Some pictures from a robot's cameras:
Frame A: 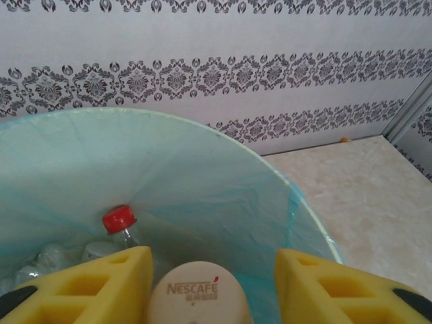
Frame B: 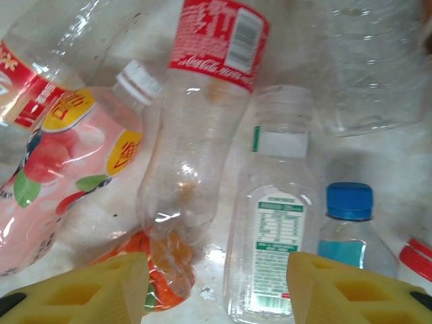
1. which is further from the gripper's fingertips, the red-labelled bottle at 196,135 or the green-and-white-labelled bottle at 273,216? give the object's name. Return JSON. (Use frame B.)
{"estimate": "red-labelled bottle"}
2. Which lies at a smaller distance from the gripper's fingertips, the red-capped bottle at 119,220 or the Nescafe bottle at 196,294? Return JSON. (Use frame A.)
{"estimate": "Nescafe bottle"}
